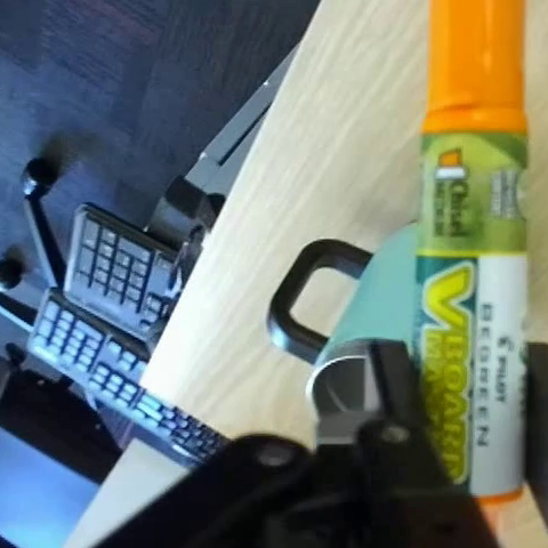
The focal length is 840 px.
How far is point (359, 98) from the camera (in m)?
0.428
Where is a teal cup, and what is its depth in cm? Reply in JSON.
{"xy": [375, 319], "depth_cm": 41.2}
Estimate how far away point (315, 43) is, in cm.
41.6
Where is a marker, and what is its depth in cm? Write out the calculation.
Position in the image: (476, 125)
Edges: (418, 217), (524, 219)
Size in the image = √((524 - 418)² + (219 - 217)²) = 106 px
Real size ≈ 1.9 cm
Depth = focal length · real size / size in the image = 840 · 1.9 / 106 = 15.1 cm
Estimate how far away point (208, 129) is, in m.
1.486
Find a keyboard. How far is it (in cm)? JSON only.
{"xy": [80, 345], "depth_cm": 94.9}
